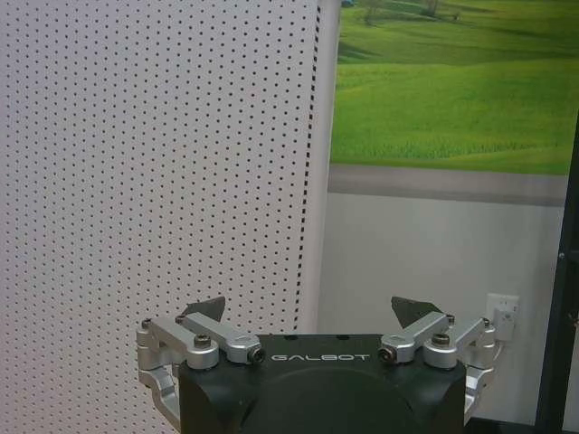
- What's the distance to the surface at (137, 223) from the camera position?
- About 22.5 inches.
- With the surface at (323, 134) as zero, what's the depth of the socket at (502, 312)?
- About 16.7 inches.
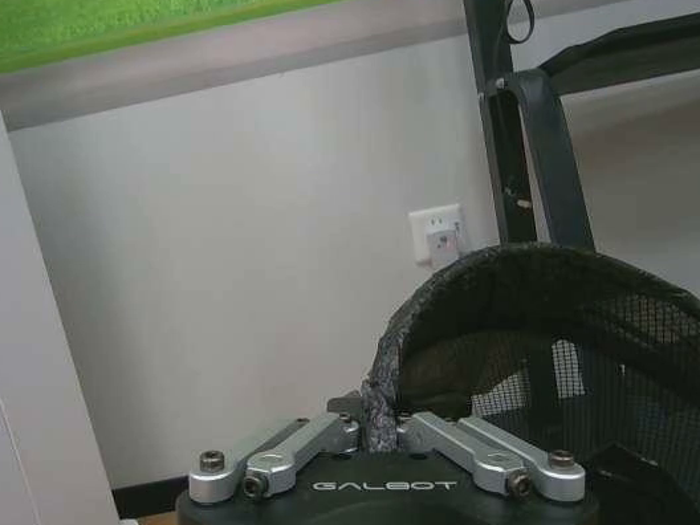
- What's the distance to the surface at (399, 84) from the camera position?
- About 32.5 inches.
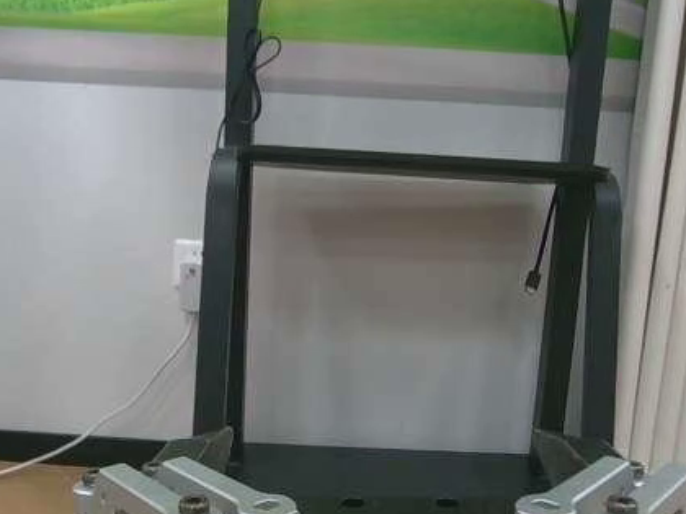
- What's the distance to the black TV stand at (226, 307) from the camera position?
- About 32.6 inches.
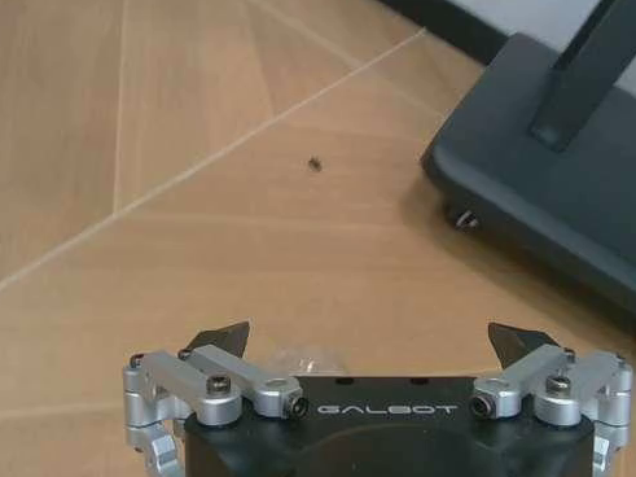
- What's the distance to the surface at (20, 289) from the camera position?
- About 12.2 inches.
